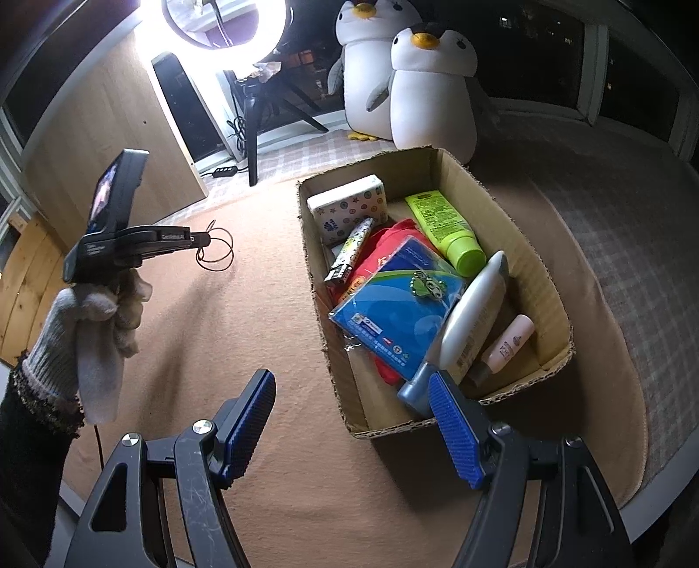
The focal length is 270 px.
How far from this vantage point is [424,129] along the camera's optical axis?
0.871 feet

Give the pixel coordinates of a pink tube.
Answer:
(511, 343)

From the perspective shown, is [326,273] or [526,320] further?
[326,273]

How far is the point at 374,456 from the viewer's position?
7.42 inches

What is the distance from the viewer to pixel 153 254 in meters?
0.199

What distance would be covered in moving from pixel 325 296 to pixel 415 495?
17.9 cm

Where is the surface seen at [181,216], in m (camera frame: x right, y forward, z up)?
(-0.334, 0.438, 0.172)

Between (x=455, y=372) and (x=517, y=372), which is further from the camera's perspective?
(x=517, y=372)

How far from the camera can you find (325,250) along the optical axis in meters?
0.278

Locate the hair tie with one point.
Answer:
(216,253)

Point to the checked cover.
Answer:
[633,244]

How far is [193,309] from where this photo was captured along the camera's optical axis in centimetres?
30.4

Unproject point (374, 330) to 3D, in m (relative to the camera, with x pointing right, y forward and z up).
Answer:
(0.013, 0.149, -0.015)

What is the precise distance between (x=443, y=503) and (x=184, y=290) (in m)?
0.388

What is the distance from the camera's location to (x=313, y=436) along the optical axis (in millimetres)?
206

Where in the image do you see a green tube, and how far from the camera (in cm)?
[445,227], 23.2 cm

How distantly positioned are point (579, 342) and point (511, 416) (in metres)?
0.103

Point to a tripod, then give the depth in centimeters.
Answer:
(251,144), 37.7 centimeters

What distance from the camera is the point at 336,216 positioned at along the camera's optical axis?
0.842 ft

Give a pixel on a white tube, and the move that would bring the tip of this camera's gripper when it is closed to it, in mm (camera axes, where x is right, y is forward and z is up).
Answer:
[472, 318], offset (83, 43, 26)

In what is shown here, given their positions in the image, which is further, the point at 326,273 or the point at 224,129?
the point at 224,129

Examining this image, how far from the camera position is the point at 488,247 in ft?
0.767
